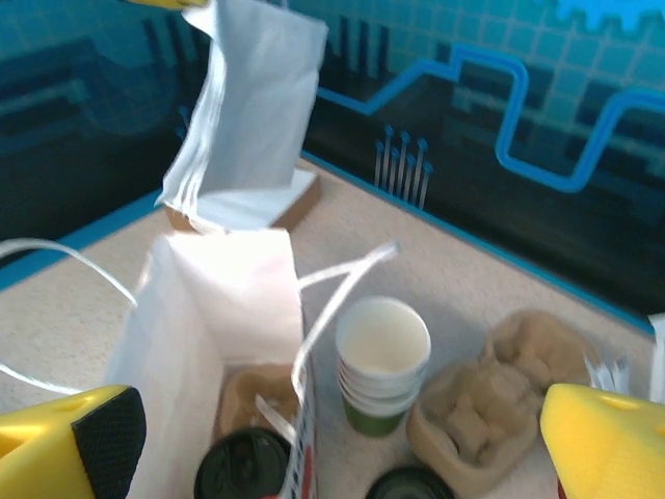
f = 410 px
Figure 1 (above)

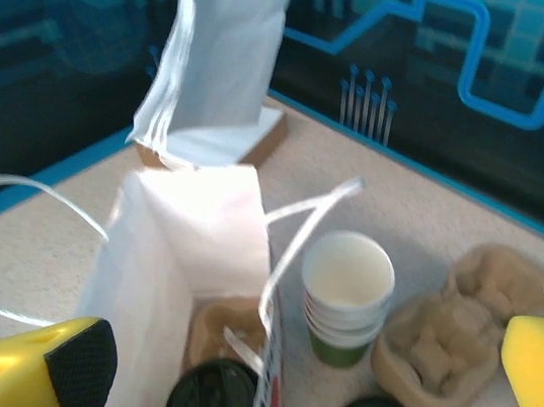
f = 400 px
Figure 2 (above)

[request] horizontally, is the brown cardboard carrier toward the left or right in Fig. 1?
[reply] right
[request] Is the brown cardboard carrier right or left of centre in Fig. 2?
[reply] right
